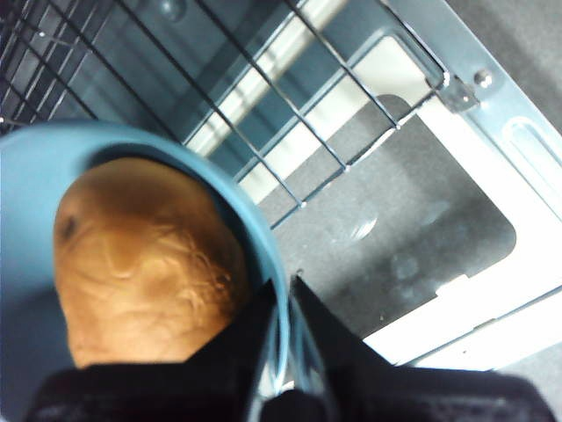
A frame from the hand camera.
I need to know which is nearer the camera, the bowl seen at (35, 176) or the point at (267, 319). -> the point at (267, 319)
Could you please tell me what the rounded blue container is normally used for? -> It is normally used for holding or serving food.
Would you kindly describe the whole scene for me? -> A blue bowl holding a rounded, golden-brown item that looks like bread is at the left, close to the camera. Beside it are a metal wire rack and a pale metal frame, with a grey surface visible beyond. Dark gripper fingers appear at the bottom of the view, by the rim of the bowl.
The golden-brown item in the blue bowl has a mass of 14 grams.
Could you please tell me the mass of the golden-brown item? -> The golden-brown item has a mass of 14 grams.
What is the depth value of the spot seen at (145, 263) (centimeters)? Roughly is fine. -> about 11cm
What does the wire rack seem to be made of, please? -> The wire rack seems to be made of metal.
